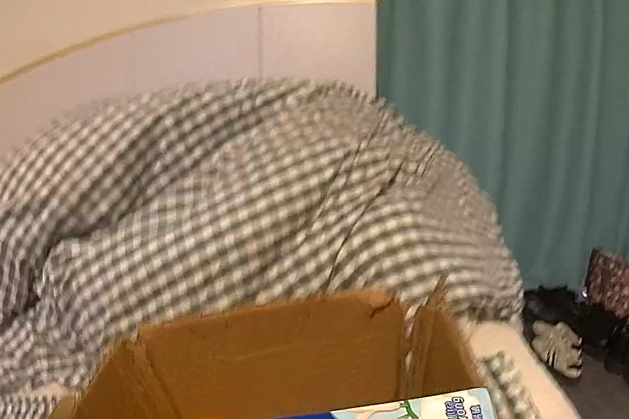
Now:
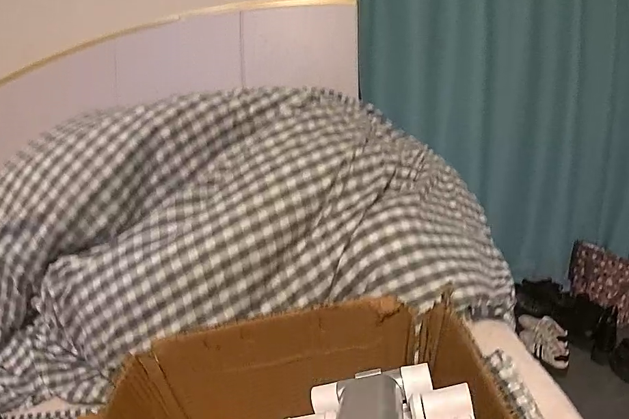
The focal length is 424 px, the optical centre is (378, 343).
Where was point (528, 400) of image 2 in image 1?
[528, 406]
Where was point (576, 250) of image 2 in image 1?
[593, 258]
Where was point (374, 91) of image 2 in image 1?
[393, 91]
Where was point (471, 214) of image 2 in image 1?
[480, 213]
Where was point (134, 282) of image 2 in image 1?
[131, 269]
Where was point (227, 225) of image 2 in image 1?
[225, 215]
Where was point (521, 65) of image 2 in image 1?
[541, 68]
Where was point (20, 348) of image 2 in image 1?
[21, 331]
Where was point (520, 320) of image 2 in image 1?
[533, 326]
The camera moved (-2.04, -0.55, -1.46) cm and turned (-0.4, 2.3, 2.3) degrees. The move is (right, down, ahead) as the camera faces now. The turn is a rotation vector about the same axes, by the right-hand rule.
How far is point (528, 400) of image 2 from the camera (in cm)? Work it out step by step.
Same point in image 1: (528, 406)
Lens distortion: too large to triangulate
Estimated depth: about 41.6 cm
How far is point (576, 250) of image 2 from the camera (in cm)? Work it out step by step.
Same point in image 1: (593, 258)
Lens distortion: too large to triangulate
Estimated depth: about 166.2 cm
